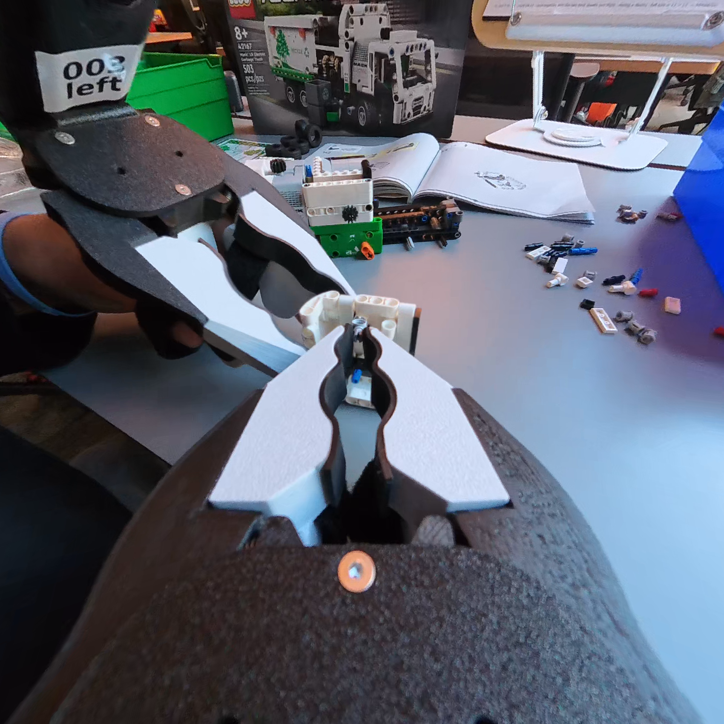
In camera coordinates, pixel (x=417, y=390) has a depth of 9.4 cm.
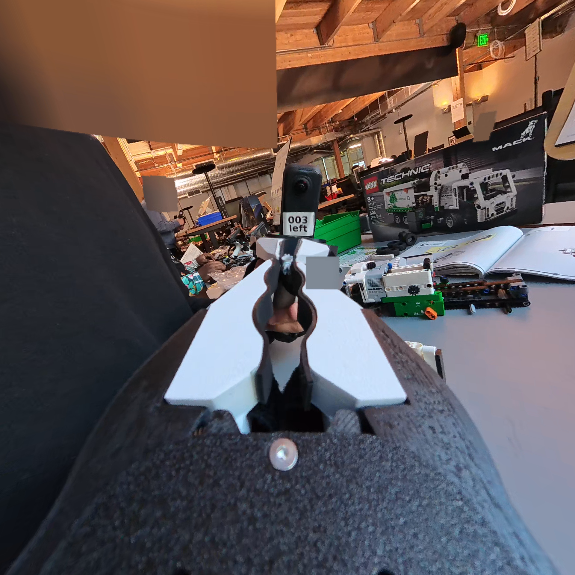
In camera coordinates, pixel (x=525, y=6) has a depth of 448.1 cm.
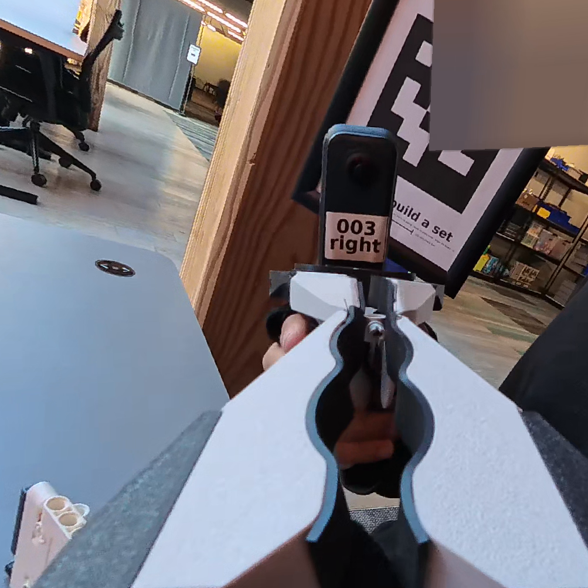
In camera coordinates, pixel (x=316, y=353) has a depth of 11.4 cm.
